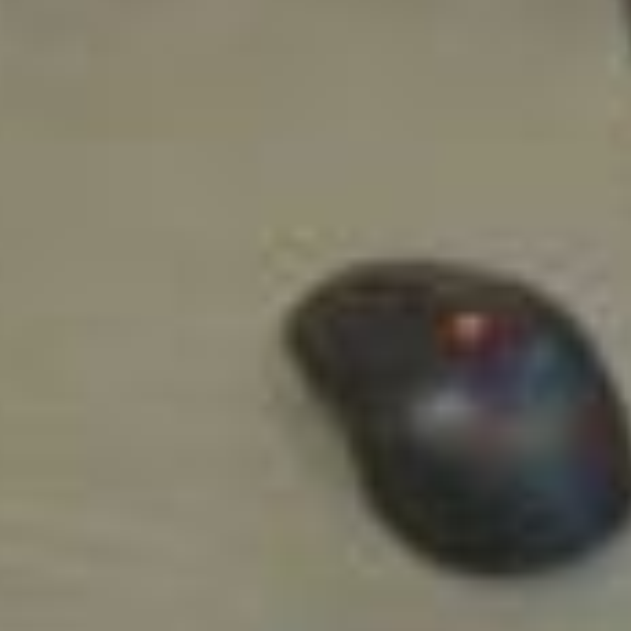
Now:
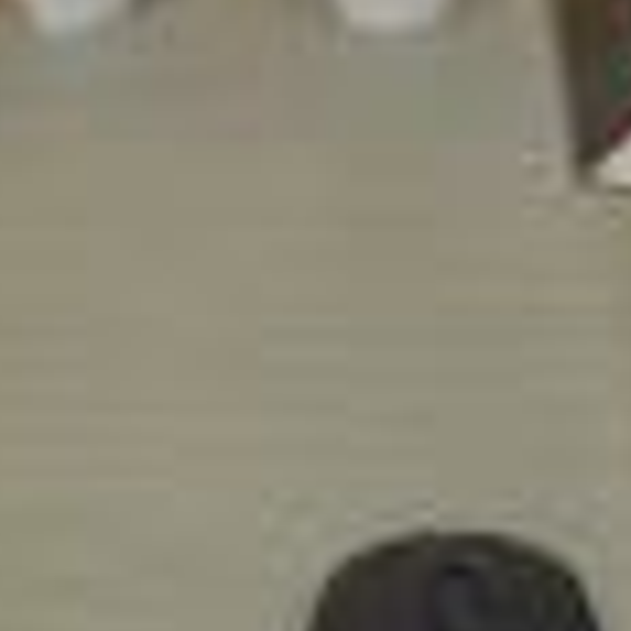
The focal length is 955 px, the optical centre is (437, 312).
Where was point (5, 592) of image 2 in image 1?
[224, 252]
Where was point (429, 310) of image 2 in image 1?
[536, 119]
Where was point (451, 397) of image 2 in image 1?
[555, 168]
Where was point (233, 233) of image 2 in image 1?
[387, 63]
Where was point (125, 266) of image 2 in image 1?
[303, 74]
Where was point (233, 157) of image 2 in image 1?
[380, 21]
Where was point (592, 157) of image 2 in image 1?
out of view
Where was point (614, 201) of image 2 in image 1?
out of view
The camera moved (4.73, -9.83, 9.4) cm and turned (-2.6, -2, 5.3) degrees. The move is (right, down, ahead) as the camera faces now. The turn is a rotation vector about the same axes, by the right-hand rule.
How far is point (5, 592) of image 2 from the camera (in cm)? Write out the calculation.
Same point in image 1: (224, 252)
Lens distortion: too large to triangulate
Depth ≈ 21.5 cm
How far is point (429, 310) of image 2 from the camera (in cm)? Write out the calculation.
Same point in image 1: (536, 119)
Lens distortion: small
Without the rotation = (536, 119) rotated by (2.6, 2, -5.3) degrees = (550, 63)
Parallax in y = 63 - 310 = -247 px
Pixels from centre = 63 - 312 = -249 px
Depth = (focal length × move down - pixels from centre × move ahead) / parallax = (955 × (-9.83) - (-249) × 9.4) / (-247) = (-9387.65 - (-2340.6)) / (-247) = -7047.05 / (-247) = 28.5 cm
